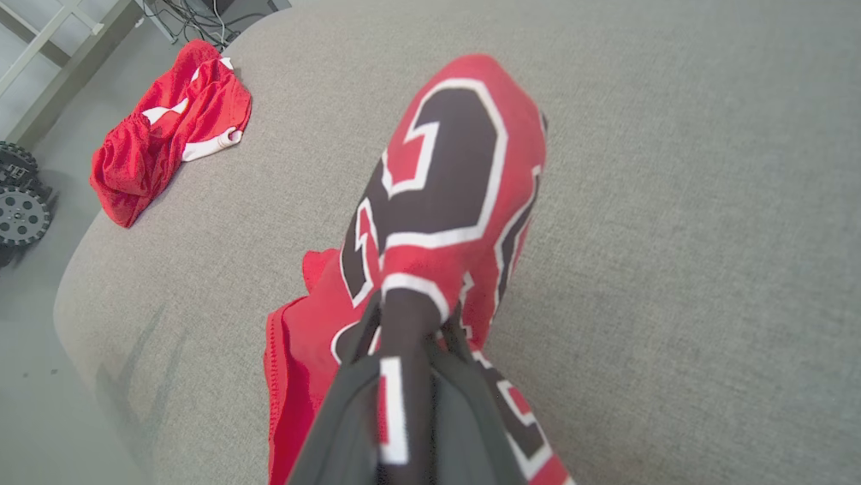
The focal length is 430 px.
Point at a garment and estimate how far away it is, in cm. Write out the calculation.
Location: (186, 122)
Edge pixels: (107, 213), (231, 70)
Size in pixels = sqrt((231 - 107)^2 + (213 - 70)^2) = 189 px
Real size: about 19.4 cm
Depth = focal length * real size / size in pixels = 430 * 19.4 / 189 = 44.1 cm
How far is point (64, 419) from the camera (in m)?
0.957
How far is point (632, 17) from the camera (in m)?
0.294
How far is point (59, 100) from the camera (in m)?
1.843
